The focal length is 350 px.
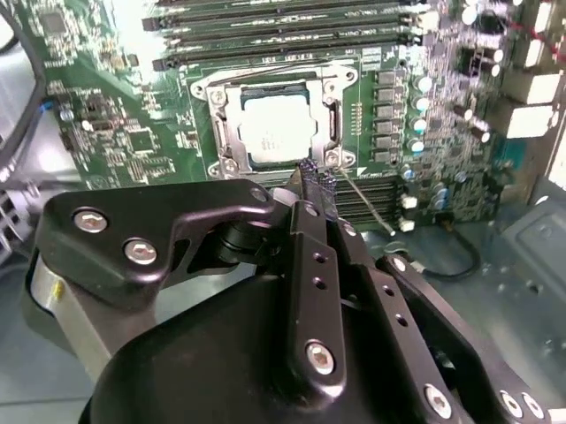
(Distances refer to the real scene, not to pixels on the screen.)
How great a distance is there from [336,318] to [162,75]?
0.194 meters

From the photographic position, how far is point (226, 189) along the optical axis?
0.346ft

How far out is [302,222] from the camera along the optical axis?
10.9 centimetres

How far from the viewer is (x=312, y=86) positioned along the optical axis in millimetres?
211

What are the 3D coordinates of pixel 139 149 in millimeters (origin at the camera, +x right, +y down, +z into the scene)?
(-97, -41, 238)

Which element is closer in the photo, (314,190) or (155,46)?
(314,190)

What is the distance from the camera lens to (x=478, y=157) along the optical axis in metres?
0.244

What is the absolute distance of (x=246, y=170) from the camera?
24.0 cm

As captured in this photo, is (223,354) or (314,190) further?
(314,190)

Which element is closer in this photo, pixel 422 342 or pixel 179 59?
pixel 422 342

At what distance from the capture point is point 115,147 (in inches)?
9.32

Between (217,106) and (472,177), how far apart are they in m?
0.187

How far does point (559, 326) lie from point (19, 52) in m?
0.346

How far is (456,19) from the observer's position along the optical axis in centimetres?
20.0

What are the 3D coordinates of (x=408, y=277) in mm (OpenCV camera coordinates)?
(40, 21, 111)

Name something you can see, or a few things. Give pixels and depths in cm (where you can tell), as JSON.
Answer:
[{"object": "thin wire locking lever", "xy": [369, 204]}, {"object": "cpu cover", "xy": [333, 124], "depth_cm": 22.7}]

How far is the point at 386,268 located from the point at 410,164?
0.503ft

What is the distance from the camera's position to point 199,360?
0.059m
